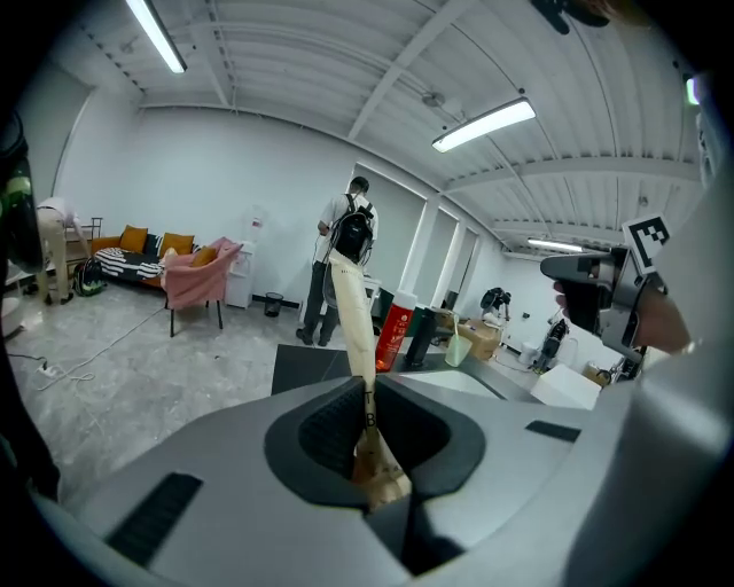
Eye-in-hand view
> I'm wondering how far the table located at [302, 368] is from the red bottle located at [395, 336]. No need to be exact.
0.2 metres
> What's the as-the-crow-flies distance from the green cup located at [455, 343] to the spot at [491, 194]? No need to be exact.
3.4 metres
> farther from camera: the table located at [302, 368] or the green cup located at [455, 343]?
the green cup
> Compare the spot at [491, 194] with the red bottle located at [395, 336]: which one is closer to the camera?
the red bottle located at [395, 336]
